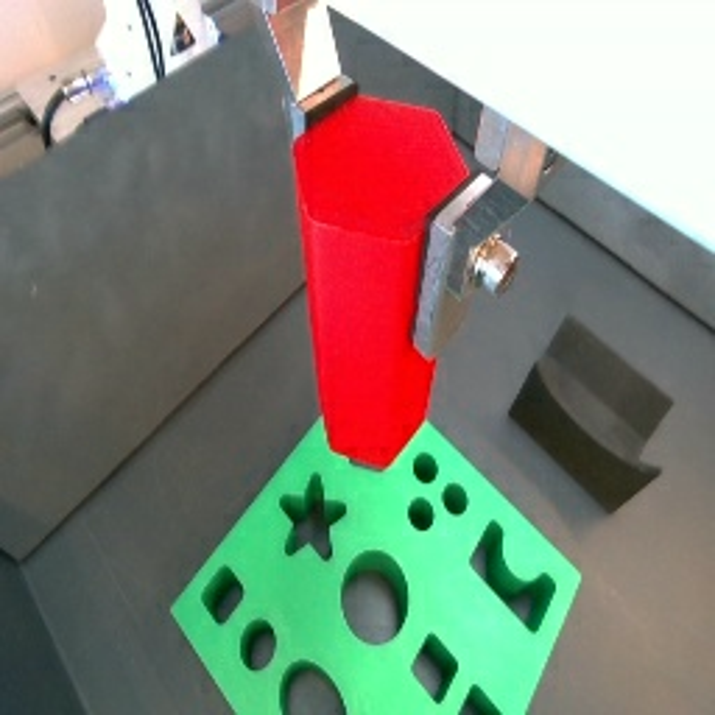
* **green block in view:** Y
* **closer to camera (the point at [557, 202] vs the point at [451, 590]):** the point at [451, 590]
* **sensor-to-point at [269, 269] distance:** 49.8 centimetres
